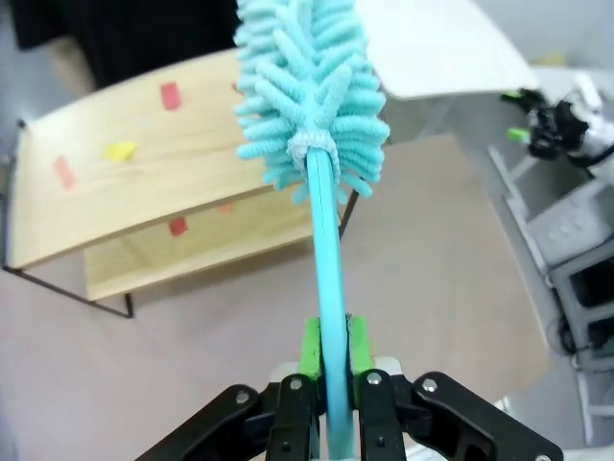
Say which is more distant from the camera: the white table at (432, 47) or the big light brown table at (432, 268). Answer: The white table, it's more distant.
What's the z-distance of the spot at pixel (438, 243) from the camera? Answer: About 68.6 cm from the camera.
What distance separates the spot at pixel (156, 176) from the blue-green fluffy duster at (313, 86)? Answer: roughly 23.1 cm
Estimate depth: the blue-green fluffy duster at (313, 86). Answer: Somewhere near 13.1 cm.
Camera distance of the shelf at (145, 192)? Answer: Looks like 30.2 cm.
